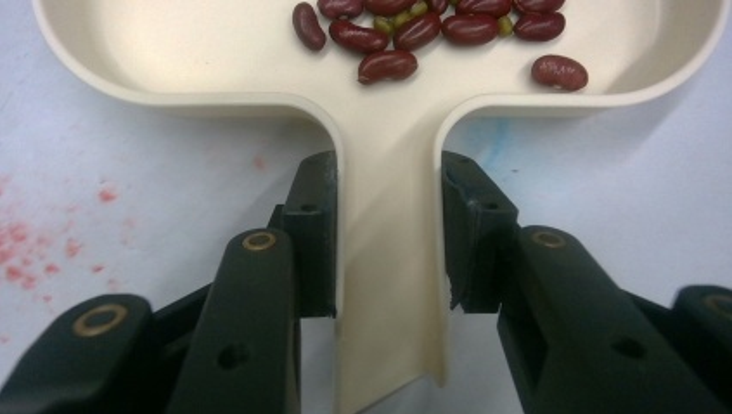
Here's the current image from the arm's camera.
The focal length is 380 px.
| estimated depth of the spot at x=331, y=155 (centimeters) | 9.3 |
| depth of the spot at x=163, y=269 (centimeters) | 10.8 |
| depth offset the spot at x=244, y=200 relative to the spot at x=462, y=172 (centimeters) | 2.4 |
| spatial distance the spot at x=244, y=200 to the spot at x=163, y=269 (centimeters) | 3.1 |
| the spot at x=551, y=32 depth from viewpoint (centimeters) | 10.1 |
